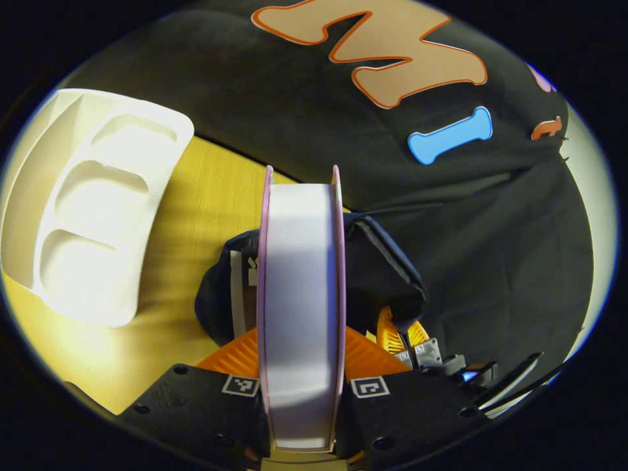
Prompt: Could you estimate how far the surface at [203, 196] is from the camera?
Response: 14.3 in from the camera.

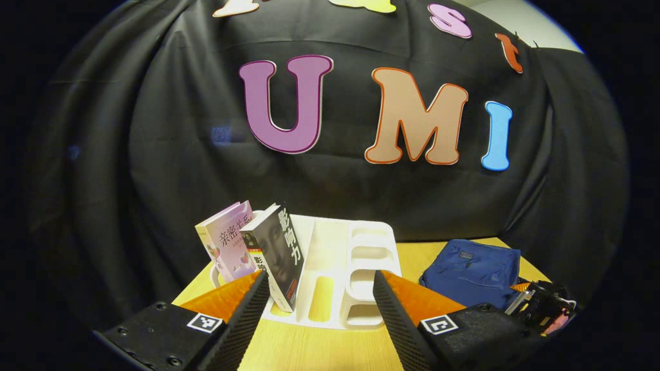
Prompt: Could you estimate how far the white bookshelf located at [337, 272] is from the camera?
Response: 20.1 in from the camera.

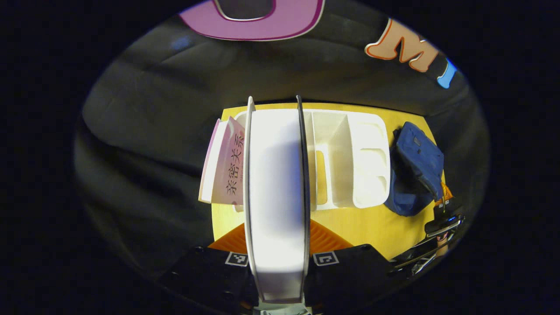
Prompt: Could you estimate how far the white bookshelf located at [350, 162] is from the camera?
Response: 11.1 in from the camera.

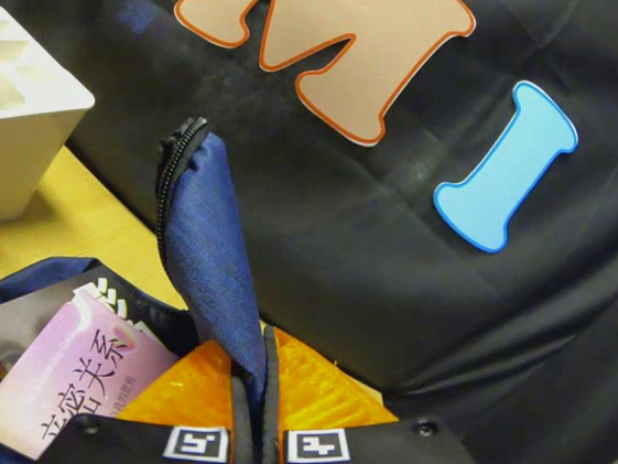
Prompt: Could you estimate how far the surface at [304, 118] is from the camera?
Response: 18.6 in from the camera.

